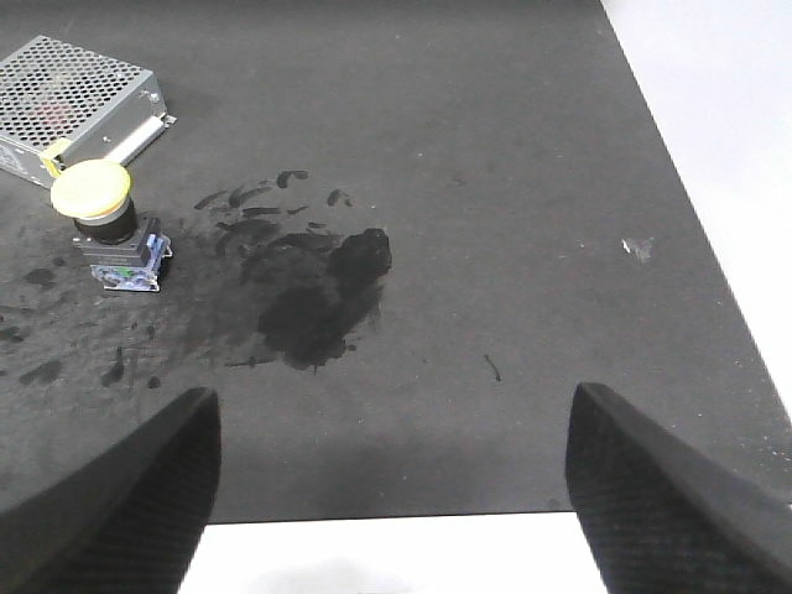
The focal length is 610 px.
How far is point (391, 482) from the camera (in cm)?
29.9
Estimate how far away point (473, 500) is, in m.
0.294
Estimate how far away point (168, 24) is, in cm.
53.8
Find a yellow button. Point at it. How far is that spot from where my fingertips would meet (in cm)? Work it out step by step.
Where the fingertips would meet: pixel (396, 430), depth ~ 12.0 cm
Yellow button: pixel (92, 188), depth ~ 31.4 cm
Ahead = object depth - fingertip depth = 31.4 - 12.0 = 19.4 cm
Right of the fingertips ~ -15.5 cm
Down from the fingertips ~ -7.6 cm
Total distance = sqrt(ahead**2 + right**2 + down**2) = sqrt(19.4**2 + (-15.5)**2 + (-7.6)**2) = 26.0 cm
